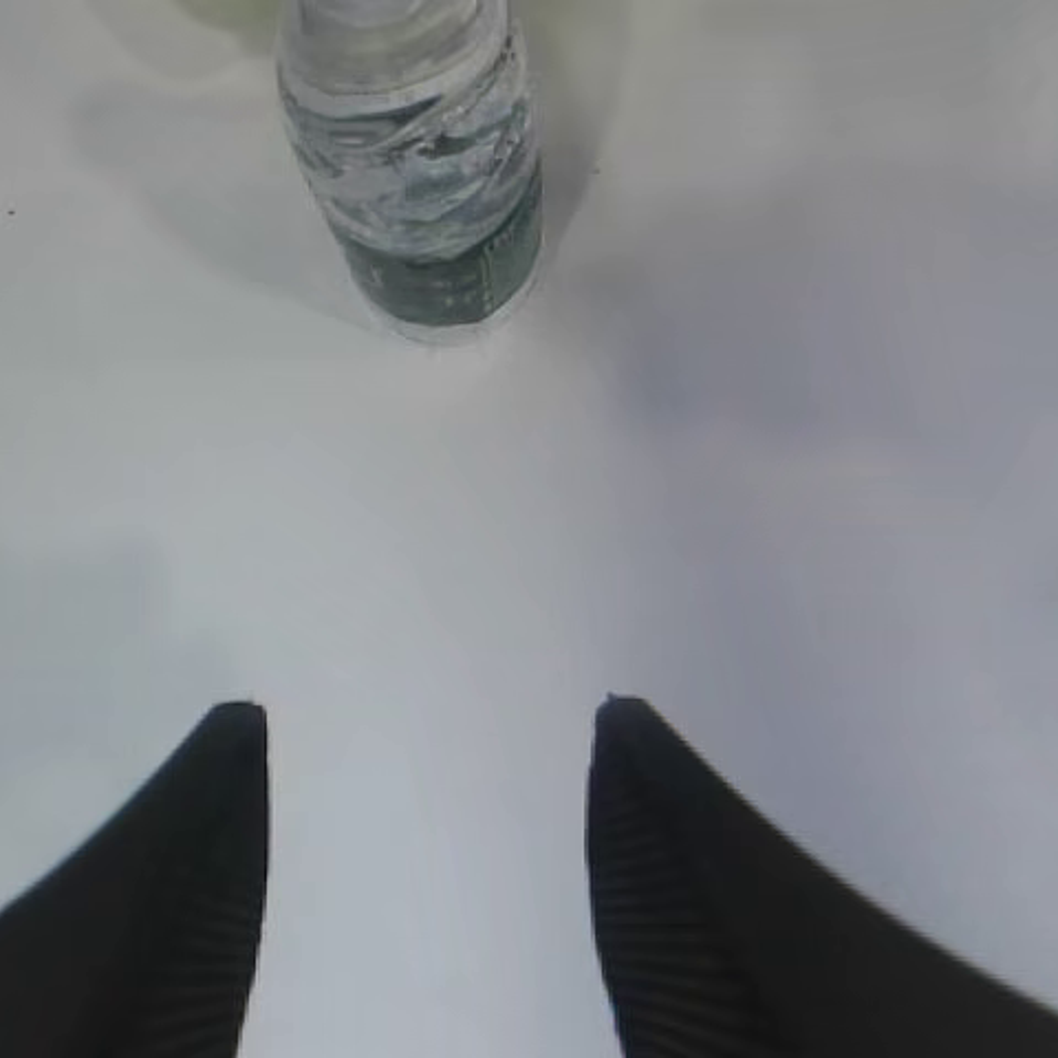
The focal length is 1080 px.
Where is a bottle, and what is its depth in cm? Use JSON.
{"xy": [408, 109], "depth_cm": 21.8}
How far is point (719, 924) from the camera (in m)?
0.077
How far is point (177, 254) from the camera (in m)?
0.366
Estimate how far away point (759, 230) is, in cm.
34.0
